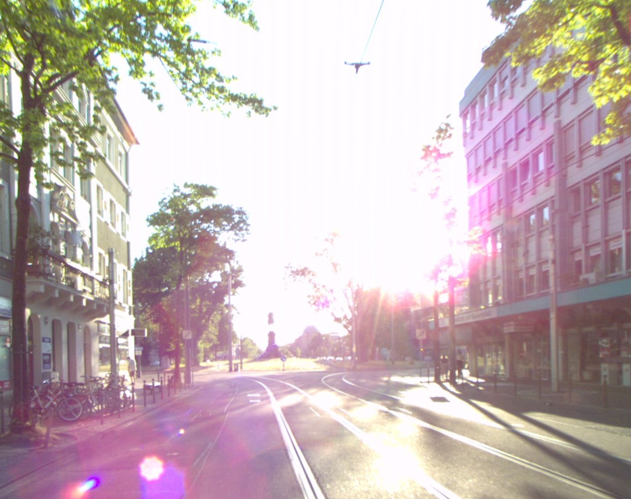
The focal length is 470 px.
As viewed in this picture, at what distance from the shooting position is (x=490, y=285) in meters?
32.6

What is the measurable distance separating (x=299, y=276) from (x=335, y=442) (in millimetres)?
56443

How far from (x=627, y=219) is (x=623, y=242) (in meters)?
1.17

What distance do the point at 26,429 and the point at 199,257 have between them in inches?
764

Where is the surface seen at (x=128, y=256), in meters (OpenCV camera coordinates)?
(-12.69, 0.43, 30.71)

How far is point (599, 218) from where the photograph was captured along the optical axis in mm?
23133

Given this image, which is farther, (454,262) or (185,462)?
(454,262)

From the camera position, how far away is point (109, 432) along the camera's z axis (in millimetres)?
9955

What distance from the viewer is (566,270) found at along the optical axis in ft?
76.0

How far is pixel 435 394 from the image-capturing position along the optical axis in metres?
17.0

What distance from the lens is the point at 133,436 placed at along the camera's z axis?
959cm

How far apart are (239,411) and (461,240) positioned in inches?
735

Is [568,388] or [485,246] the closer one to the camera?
[568,388]

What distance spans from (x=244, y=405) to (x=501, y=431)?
9.28m

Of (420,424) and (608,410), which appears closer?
(420,424)

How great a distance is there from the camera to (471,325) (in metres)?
28.5

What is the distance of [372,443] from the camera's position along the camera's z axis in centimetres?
785

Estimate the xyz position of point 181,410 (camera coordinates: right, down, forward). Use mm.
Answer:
(-4570, 5347, 14652)

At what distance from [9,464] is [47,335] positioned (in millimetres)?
12295

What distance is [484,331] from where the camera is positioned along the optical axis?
103 ft

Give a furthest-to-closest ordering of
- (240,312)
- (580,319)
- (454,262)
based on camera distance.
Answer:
1. (240,312)
2. (454,262)
3. (580,319)

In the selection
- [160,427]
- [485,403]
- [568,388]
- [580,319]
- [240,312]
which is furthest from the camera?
[240,312]

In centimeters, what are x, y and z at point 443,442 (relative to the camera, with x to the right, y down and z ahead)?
(220, 332, 787)
